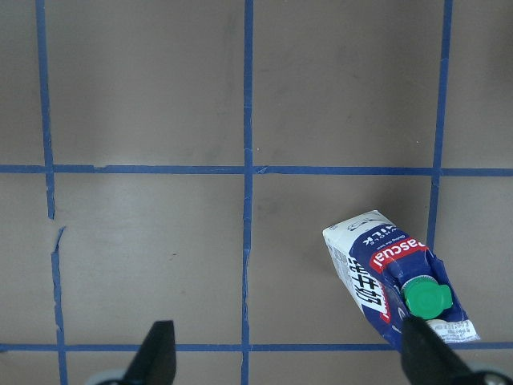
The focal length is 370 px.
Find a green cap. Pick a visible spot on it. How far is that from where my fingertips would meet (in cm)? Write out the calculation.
Where the fingertips would meet: pixel (286, 329), depth ≈ 16.0 cm
Green cap: pixel (428, 298), depth ≈ 29.2 cm
Ahead = object depth - fingertip depth = 29.2 - 16.0 = 13.2 cm
Right of the fingertips ≈ 12.1 cm
Down from the fingertips ≈ 2.6 cm
Total distance = √(ahead² + right² + down²) = √(13.2² + 12.1² + 2.6²) = 18.1 cm
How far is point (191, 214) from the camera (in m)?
0.470
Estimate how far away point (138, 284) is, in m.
0.482
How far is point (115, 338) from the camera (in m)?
0.493
